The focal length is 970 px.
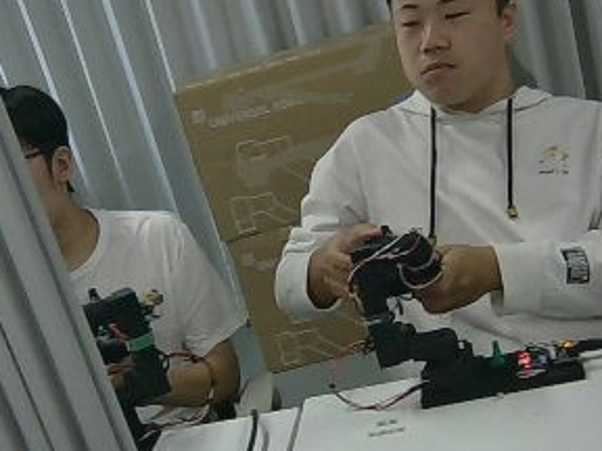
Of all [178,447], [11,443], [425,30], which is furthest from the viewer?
[425,30]

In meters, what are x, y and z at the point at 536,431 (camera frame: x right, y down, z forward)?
(0.256, 0.225, 1.045)

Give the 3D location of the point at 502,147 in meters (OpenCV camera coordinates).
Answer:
(0.312, -0.121, 1.505)

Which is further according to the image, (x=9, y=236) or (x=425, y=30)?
(x=425, y=30)

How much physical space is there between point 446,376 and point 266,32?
7.586 feet

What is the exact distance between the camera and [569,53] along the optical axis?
321.5 cm

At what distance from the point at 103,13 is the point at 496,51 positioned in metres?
2.161

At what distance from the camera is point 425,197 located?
4.980 ft

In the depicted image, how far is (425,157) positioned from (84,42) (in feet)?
7.051

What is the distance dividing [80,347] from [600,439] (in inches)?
27.00

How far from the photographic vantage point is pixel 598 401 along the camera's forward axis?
3.496 ft

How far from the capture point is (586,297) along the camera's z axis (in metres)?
1.390

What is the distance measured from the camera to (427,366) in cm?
118.5

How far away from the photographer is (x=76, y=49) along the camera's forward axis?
11.129 ft

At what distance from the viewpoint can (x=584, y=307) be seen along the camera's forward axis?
1399 millimetres

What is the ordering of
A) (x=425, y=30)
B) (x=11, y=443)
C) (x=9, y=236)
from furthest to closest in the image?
1. (x=425, y=30)
2. (x=11, y=443)
3. (x=9, y=236)

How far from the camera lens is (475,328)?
1429mm

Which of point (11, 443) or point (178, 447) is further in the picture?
point (178, 447)

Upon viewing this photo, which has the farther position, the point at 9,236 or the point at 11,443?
the point at 11,443

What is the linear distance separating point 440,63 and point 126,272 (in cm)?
59.2

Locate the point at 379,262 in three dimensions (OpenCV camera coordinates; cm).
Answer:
(9.7, 4.5, 119.4)

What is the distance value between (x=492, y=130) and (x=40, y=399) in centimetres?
114.5

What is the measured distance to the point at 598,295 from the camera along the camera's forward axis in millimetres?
1395
